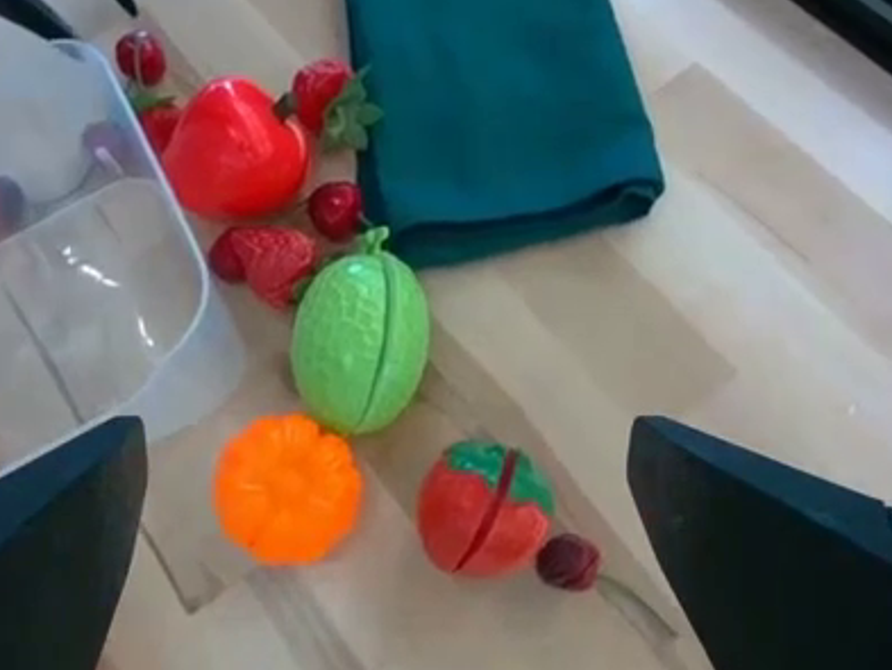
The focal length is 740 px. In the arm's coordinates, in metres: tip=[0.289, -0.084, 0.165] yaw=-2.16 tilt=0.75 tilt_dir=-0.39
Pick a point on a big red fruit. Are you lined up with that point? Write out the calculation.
Big red fruit: at (486, 503)
Going straight down, the gripper lands at: (450, 538)
Error right in the picture ≈ 0.012 m
Error up in the picture ≈ 0.011 m
Picture right, in the arm's axes = (cos(yaw), sin(yaw)) = (cos(-2.16), sin(-2.16)) = (-0.556, -0.831)
Picture up, in the arm's axes = (-sin(yaw), cos(yaw)) = (0.831, -0.556)
Move = error right * picture right + error up * picture up = 0.012 * (-0.556, -0.831) + 0.011 * (0.831, -0.556) = (0.002, -0.016) m
Target = tip + move = (0.289, -0.084) + (0.002, -0.016) = (0.291, -0.100) m
Length of the move = sqrt(0.002^2 + (-0.016)^2) = 0.016 m
Lined up (within 0.02 m)? 0.016 < 0.02, so yes
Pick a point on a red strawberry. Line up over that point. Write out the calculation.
Red strawberry: at (275, 248)
Going straight down, the gripper lands at: (450, 538)
Error right in the picture ≈ -0.063 m
Error up in the picture ≈ 0.111 m
Picture right, in the arm's axes = (cos(yaw), sin(yaw)) = (cos(-2.16), sin(-2.16)) = (-0.556, -0.831)
Picture up, in the arm's axes = (-sin(yaw), cos(yaw)) = (0.831, -0.556)
Move = error right * picture right + error up * picture up = -0.063 * (-0.556, -0.831) + 0.111 * (0.831, -0.556) = (0.127, -0.009) m
Target = tip + move = (0.289, -0.084) + (0.127, -0.009) = (0.416, -0.093) m
Length of the move = sqrt(0.127^2 + (-0.009)^2) = 0.127 m
Lined up to begin with (within 0.02 m)? 0.127 >= 0.02, so no
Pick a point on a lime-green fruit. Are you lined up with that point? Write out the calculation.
Lime-green fruit: at (359, 332)
Going straight down, the gripper lands at: (450, 538)
Error right in the picture ≈ -0.028 m
Error up in the picture ≈ 0.069 m
Picture right, in the arm's axes = (cos(yaw), sin(yaw)) = (cos(-2.16), sin(-2.16)) = (-0.556, -0.831)
Picture up, in the arm's axes = (-sin(yaw), cos(yaw)) = (0.831, -0.556)
Move = error right * picture right + error up * picture up = -0.028 * (-0.556, -0.831) + 0.069 * (0.831, -0.556) = (0.073, -0.015) m
Target = tip + move = (0.289, -0.084) + (0.073, -0.015) = (0.362, -0.099) m
Length of the move = sqrt(0.073^2 + (-0.015)^2) = 0.075 m
Lined up (within 0.02 m)? 0.075 >= 0.02, so no
